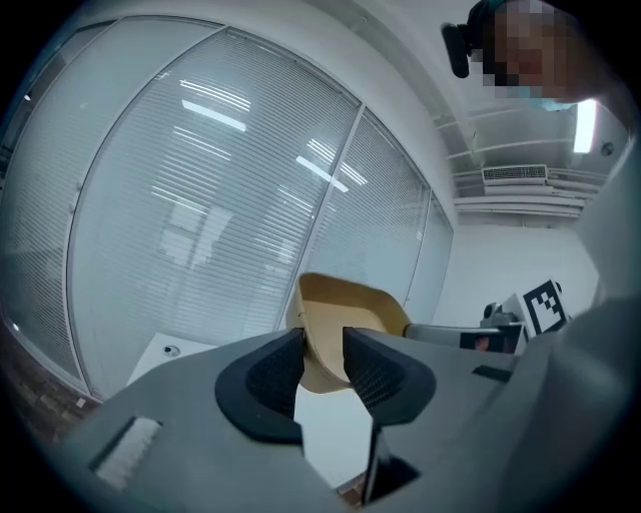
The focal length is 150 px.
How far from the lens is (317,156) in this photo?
0.698 metres

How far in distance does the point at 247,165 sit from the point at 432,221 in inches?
68.91

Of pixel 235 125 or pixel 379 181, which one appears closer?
pixel 235 125

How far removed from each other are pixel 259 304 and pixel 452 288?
2453 mm

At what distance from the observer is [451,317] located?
1.641 m

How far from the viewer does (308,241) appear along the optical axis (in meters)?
0.682

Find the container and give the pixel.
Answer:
(346, 312)

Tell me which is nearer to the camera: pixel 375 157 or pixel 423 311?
pixel 375 157

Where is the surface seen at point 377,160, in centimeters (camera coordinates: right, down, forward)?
(39.2, -65.6, 91.5)

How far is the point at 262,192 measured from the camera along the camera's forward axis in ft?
1.948

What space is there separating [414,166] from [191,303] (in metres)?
1.837

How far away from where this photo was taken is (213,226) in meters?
0.512

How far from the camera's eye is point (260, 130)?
54.1 cm

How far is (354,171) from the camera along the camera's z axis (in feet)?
2.693

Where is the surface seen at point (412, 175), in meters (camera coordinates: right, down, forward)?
(0.830, -0.721, 1.158)

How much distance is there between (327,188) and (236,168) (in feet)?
1.381

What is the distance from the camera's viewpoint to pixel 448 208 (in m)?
1.672

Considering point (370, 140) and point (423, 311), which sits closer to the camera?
point (370, 140)
